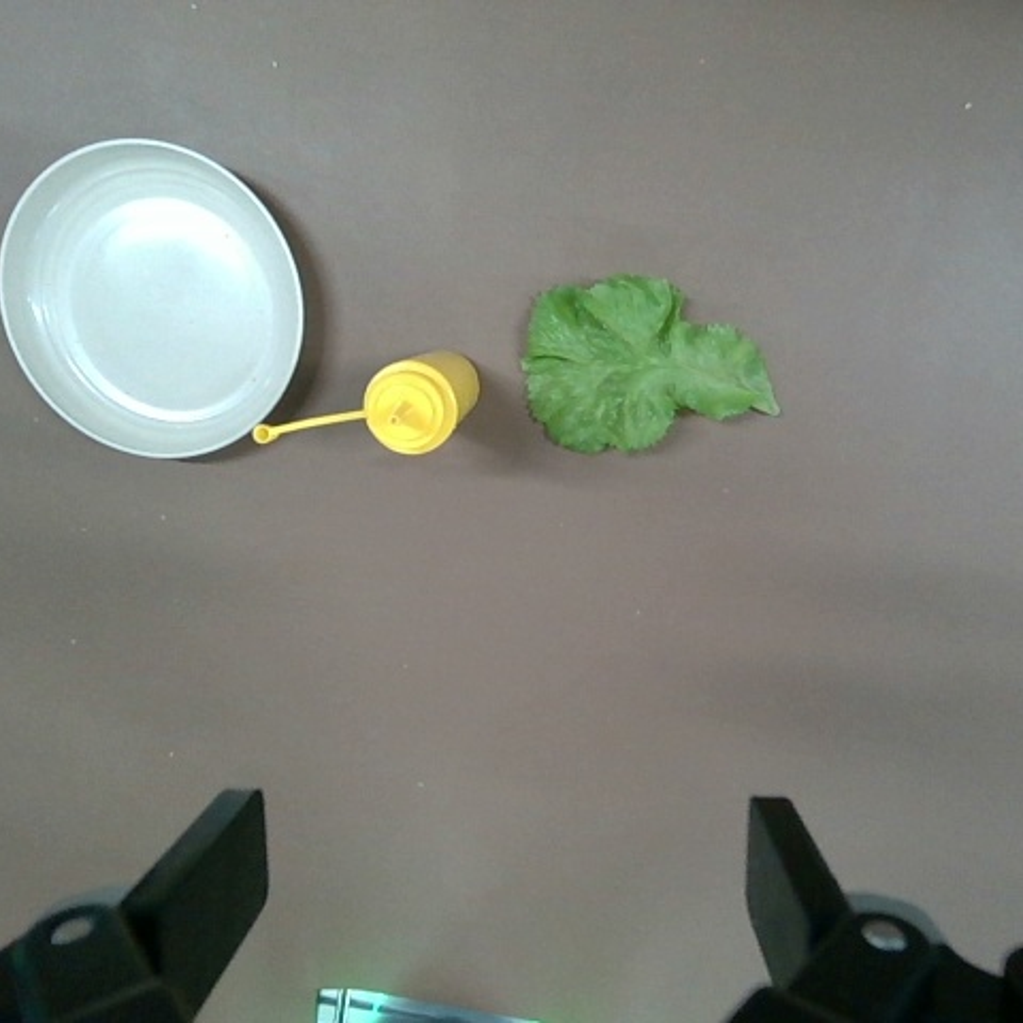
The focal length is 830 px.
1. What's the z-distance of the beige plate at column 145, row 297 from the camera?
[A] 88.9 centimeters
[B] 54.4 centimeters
B
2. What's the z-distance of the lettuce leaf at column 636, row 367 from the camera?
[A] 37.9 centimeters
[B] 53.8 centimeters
B
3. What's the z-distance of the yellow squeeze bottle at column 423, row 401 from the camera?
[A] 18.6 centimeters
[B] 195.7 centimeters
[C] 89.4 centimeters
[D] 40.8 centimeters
D
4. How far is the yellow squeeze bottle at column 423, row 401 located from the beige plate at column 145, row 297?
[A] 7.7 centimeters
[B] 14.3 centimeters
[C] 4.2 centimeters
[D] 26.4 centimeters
D
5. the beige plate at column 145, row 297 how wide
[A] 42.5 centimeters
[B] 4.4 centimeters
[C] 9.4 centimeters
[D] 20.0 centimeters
D
